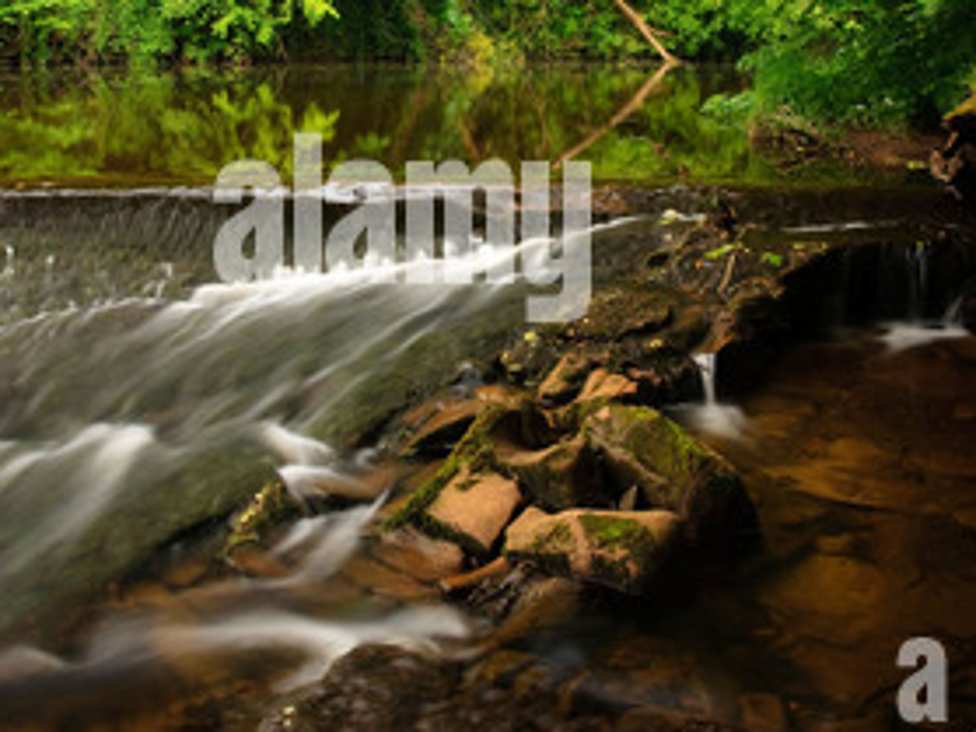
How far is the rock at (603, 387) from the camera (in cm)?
441.0
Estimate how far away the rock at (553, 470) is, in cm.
352.0
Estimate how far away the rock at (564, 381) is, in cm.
460.5
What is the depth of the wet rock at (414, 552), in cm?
354.2
